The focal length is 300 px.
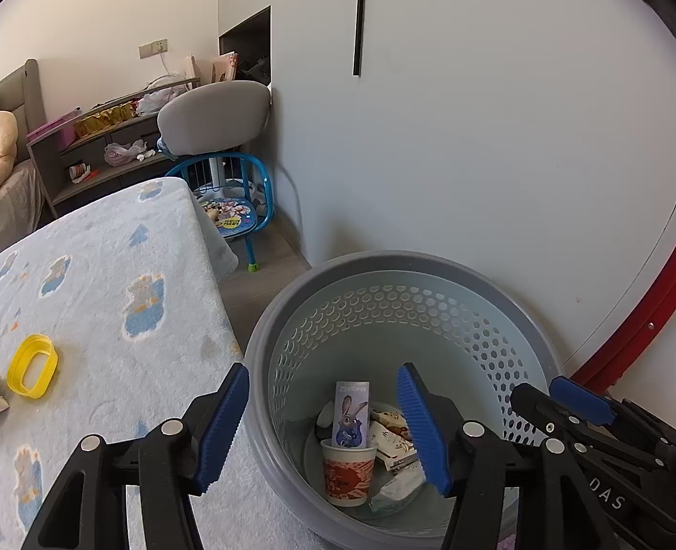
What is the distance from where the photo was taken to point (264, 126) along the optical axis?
95.5cm

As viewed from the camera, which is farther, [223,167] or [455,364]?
[223,167]

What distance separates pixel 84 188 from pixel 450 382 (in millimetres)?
1410

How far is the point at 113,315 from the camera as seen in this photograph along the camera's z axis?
232 mm

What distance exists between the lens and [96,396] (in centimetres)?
16.7

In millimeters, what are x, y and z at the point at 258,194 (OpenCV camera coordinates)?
(-306, -321, 1100)

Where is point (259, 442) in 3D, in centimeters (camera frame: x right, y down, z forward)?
(-4.3, 9.2, 14.0)

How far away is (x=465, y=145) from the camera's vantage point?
0.32 metres

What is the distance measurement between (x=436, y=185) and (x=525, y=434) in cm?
33.3

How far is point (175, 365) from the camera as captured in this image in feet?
0.66

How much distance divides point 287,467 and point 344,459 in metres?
0.20

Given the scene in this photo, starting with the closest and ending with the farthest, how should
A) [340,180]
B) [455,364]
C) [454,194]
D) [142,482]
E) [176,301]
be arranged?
[142,482], [176,301], [455,364], [454,194], [340,180]

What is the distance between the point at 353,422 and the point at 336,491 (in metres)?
0.09

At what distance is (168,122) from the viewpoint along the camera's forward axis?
2.210 feet

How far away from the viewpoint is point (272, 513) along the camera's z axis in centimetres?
13.0

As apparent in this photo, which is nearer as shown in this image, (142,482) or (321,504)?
(142,482)

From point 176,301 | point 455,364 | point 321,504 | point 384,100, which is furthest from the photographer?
point 384,100

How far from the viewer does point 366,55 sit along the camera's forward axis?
15.85 inches

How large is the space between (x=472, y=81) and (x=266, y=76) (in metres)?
1.25

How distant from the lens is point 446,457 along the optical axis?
6.5cm

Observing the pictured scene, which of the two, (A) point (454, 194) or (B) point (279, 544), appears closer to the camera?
(B) point (279, 544)

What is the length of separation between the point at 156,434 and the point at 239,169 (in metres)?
1.17

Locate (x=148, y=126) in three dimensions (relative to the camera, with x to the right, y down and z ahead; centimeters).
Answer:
(-92.8, -77.6, 111.9)
